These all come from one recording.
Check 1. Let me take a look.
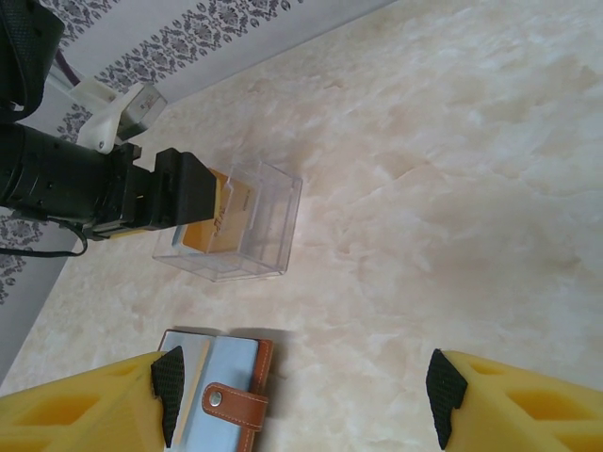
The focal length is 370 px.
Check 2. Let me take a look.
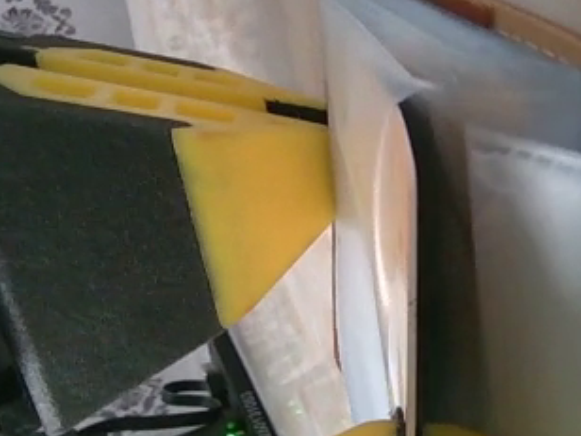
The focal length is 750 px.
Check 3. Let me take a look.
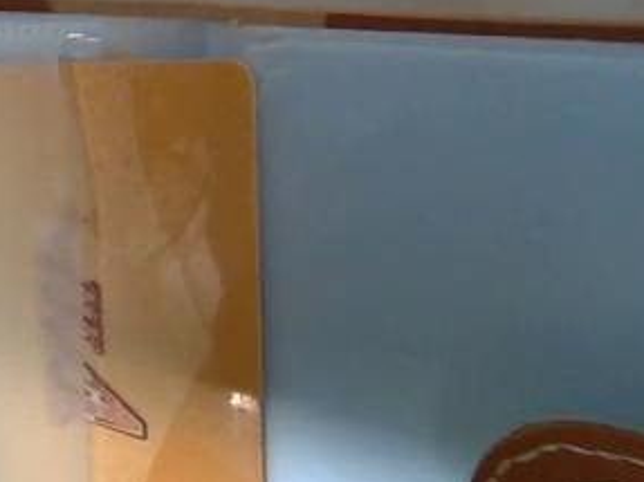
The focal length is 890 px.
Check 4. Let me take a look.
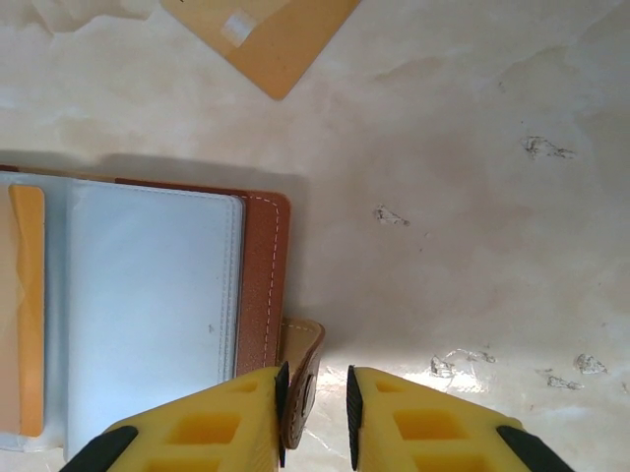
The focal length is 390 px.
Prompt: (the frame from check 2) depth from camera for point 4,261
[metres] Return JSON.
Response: {"answer_m": 0.123}

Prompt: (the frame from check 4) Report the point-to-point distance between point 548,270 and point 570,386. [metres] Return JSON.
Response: {"answer_m": 0.040}

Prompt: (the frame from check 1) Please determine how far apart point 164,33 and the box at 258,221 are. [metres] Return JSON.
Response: {"answer_m": 0.422}

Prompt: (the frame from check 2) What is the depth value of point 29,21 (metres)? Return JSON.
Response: {"answer_m": 0.566}

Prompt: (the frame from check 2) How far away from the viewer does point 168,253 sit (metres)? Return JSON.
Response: {"answer_m": 0.125}

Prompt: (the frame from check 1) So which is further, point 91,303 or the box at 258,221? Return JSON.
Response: {"answer": "point 91,303"}

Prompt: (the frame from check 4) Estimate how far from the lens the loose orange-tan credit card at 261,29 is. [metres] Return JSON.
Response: {"answer_m": 0.126}

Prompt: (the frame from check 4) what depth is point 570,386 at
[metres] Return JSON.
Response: {"answer_m": 0.127}

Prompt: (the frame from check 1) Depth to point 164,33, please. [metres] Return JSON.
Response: {"answer_m": 0.606}

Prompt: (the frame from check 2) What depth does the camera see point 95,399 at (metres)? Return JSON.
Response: {"answer_m": 0.132}

